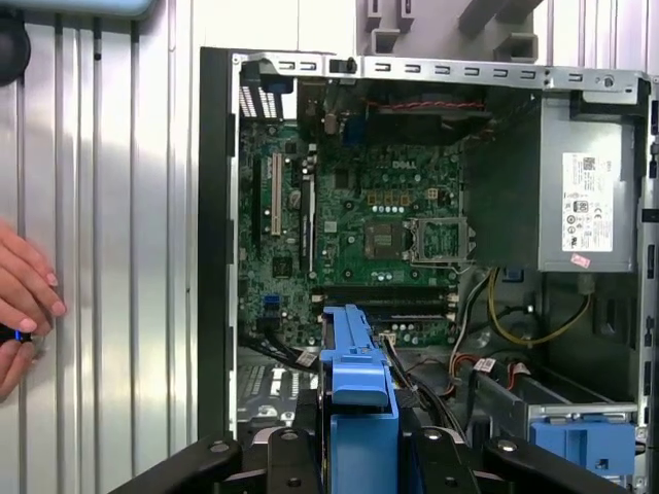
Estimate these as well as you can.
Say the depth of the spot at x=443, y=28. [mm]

464

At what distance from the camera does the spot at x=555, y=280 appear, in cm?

45.6

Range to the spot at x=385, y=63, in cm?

29.2

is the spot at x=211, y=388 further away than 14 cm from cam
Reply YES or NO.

YES

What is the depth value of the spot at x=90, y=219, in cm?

44.8

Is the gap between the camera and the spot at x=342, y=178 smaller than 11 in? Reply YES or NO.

NO

